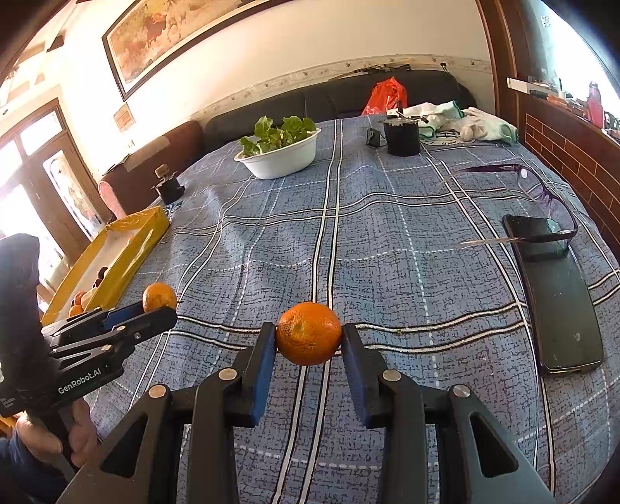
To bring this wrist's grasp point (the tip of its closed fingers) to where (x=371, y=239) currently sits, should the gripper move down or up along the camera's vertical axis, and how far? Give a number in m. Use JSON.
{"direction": "up", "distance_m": 0.062}

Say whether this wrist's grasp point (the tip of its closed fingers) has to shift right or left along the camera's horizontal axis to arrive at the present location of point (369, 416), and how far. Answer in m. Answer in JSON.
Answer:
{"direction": "right", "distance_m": 0.019}

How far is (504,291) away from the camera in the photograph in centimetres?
12.9

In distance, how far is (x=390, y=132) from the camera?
0.309 meters

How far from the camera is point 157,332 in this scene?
0.149 meters

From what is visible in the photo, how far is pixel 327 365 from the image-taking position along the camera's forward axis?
143 millimetres

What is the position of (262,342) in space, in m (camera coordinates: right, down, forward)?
(-0.019, 0.033, 0.100)

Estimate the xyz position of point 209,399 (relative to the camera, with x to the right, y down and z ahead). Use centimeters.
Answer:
(-3.1, 4.2, 6.4)

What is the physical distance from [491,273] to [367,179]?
19.6cm

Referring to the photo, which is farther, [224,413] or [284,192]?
[284,192]

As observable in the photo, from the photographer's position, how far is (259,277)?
0.214 metres

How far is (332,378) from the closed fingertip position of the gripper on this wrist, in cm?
3.6

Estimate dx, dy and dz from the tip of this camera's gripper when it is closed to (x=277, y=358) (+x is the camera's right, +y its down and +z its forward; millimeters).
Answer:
(-21, 26, 26)

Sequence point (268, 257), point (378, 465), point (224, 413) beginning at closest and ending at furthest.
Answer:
point (224, 413)
point (378, 465)
point (268, 257)

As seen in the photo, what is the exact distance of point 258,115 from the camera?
134.1 centimetres

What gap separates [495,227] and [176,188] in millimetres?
603

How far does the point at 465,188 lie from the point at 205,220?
361mm

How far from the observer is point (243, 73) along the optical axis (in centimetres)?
127.3

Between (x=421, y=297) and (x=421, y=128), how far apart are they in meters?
0.353

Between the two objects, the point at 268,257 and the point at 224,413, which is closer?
the point at 224,413

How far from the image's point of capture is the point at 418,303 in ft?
0.503

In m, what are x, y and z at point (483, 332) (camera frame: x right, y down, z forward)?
(0.114, 0.042, 0.119)

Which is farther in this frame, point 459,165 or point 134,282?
point 134,282

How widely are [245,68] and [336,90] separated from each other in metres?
0.744

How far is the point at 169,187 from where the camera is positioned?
1.557ft

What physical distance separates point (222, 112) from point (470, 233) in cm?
198.9

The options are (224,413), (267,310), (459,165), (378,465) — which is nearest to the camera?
(224,413)
